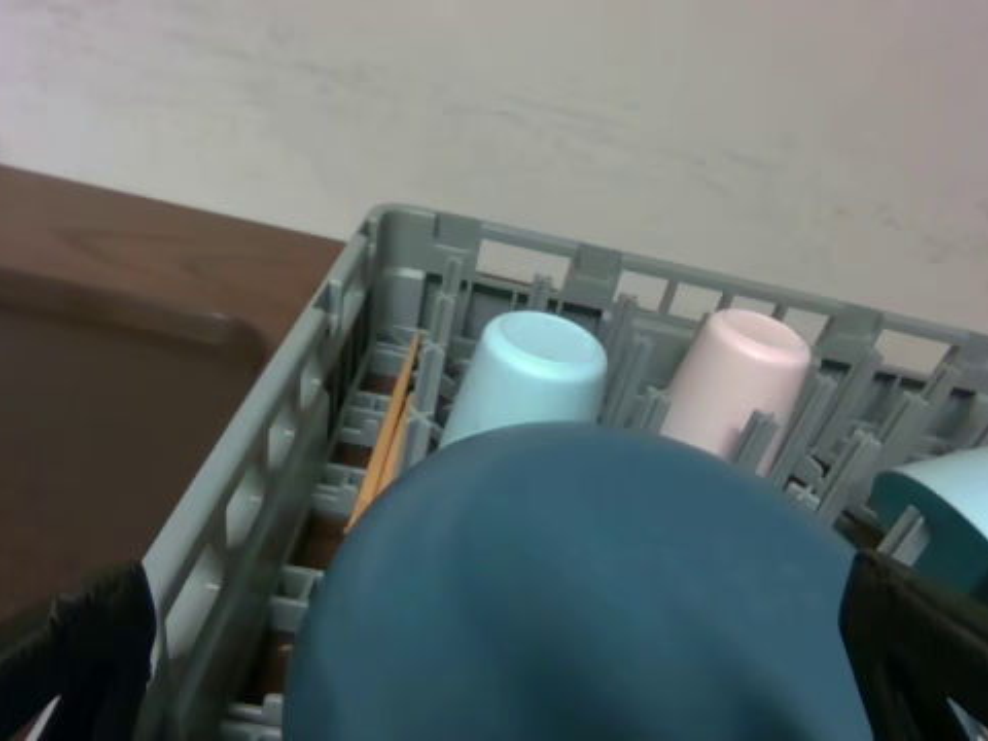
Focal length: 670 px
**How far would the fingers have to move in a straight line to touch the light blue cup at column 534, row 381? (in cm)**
roughly 18.0 cm

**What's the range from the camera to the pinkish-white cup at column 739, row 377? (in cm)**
roughly 34.0 cm

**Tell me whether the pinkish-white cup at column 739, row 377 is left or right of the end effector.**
right

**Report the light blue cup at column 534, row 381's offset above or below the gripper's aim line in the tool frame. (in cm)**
4.7 cm down

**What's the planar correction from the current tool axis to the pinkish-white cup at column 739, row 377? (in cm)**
11.9 cm right, then 7.5 cm down

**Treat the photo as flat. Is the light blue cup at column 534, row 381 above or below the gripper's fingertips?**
above

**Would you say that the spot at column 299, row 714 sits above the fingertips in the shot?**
no

